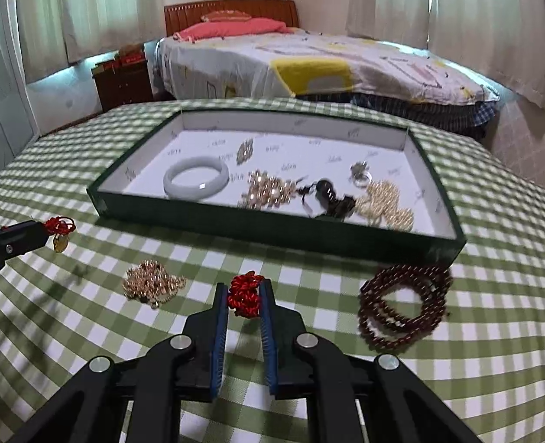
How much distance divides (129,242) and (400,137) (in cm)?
34.1

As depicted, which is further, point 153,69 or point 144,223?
point 153,69

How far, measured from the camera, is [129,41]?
1.646m

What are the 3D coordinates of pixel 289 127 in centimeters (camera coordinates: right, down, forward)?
(2.5, -12.5, 34.0)

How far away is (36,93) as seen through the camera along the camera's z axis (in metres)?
1.463

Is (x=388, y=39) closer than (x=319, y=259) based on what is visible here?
No

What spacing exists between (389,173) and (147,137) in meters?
0.291

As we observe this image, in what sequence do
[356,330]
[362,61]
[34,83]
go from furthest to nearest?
[34,83], [362,61], [356,330]

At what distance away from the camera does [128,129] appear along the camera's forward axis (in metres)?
0.396

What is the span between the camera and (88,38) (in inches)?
55.30

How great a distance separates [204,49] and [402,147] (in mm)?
872

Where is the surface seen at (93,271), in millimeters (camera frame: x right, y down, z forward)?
(-143, 41, 176)

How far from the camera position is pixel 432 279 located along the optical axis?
164 millimetres

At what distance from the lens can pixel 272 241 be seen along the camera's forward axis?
19.8 centimetres

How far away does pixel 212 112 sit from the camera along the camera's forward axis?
346 mm

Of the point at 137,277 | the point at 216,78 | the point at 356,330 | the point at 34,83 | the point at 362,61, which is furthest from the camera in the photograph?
the point at 34,83

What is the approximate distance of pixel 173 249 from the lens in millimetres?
198

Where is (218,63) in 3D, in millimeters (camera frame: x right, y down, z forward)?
(-152, -489, 703)

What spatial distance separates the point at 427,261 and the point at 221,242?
0.533 feet

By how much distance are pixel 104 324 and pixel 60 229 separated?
7.7cm

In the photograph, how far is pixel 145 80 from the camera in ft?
5.672

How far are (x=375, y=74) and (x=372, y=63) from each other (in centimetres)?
12.6

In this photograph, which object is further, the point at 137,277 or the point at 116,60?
the point at 116,60
